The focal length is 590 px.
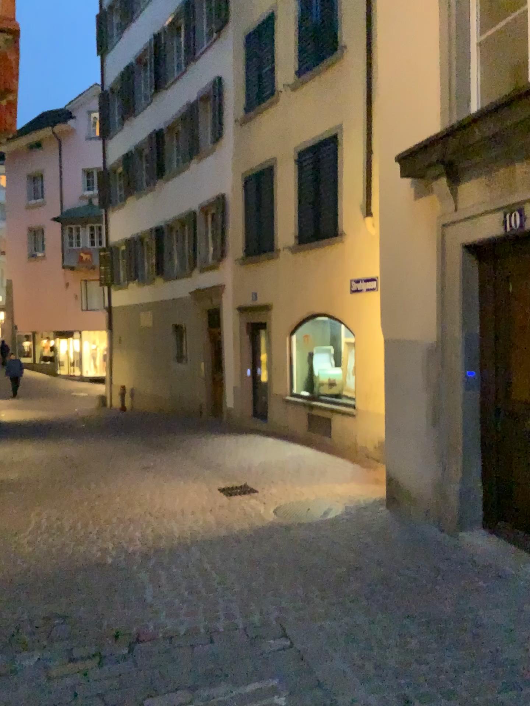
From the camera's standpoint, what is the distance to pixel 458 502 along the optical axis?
15.8ft

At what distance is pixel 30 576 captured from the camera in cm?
409

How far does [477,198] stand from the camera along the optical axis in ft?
14.5

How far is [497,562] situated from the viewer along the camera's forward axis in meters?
4.07

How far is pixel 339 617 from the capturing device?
3309 mm

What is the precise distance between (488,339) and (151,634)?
10.6 feet

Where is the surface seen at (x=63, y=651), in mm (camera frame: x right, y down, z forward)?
(-1037, 1583, 3045)

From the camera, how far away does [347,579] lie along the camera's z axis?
3865 millimetres

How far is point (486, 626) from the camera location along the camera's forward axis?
313 centimetres

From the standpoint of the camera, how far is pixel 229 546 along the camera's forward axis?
460 cm

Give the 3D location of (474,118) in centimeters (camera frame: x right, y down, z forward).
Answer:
(145, -156, 404)

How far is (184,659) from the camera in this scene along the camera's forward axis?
2912 mm

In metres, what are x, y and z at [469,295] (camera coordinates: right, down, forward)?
(1.63, -0.40, 4.68)

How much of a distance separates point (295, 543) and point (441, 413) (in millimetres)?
1603
